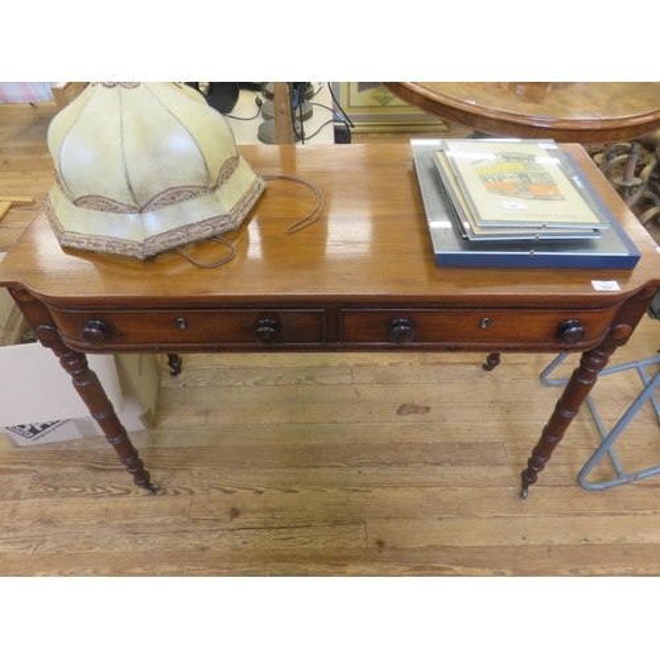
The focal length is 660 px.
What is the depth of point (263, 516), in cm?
160.2
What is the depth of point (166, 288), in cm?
110.5
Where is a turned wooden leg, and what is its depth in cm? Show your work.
Location: (85, 387)
Edges: (19, 289), (153, 490)
Apparent span = √((153 - 19)² + (490 - 289)²) = 242 px
Real span ≈ 48.4 cm
Depth = focal length · real span / apparent span = 660 · 48.4 / 242 = 132.0 cm
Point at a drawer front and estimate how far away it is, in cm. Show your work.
Location: (190, 326)
Edges: (58, 326), (322, 326)
Apparent span = 322 - 58 = 264 px
Real span ≈ 46.6 cm
Depth = focal length · real span / apparent span = 660 · 46.6 / 264 = 116.5 cm
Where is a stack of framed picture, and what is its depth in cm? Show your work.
Location: (515, 207)
Edges: (417, 176), (636, 250)
Apparent span = √((636 - 417)² + (250 - 176)²) = 231 px
Real span ≈ 40.5 cm
Depth = focal length · real span / apparent span = 660 · 40.5 / 231 = 115.7 cm
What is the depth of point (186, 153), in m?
1.10
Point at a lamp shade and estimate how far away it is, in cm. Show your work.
Location: (145, 170)
Edges: (56, 165), (262, 178)
Apparent span = √((262 - 56)² + (178 - 165)²) = 206 px
Real span ≈ 34.5 cm
Depth = focal length · real span / apparent span = 660 · 34.5 / 206 = 110.5 cm
